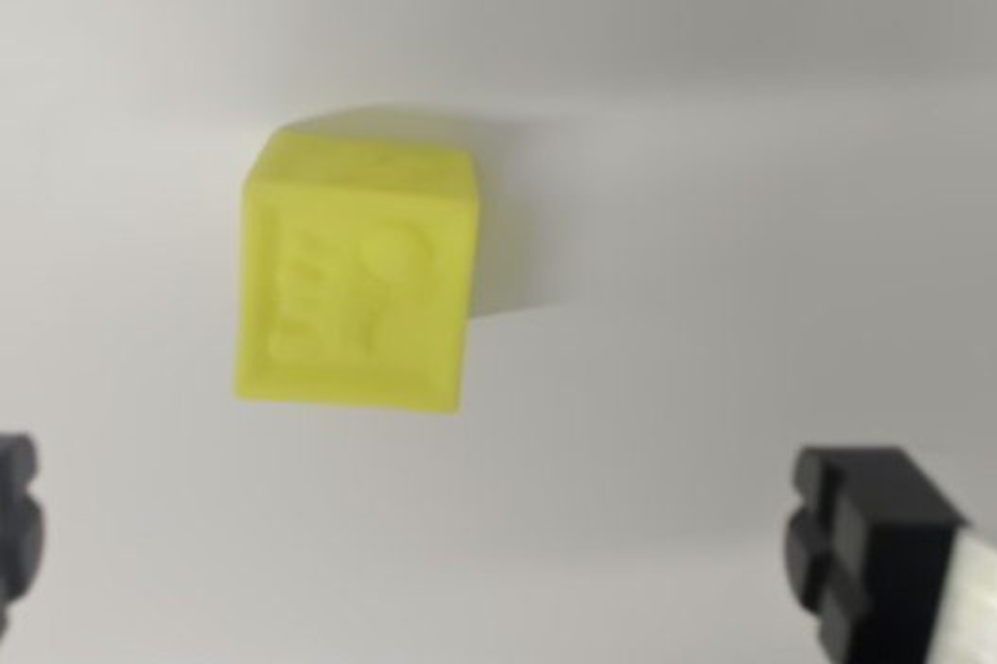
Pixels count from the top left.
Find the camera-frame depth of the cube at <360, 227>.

22.0 centimetres

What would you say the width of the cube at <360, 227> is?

5.2 centimetres

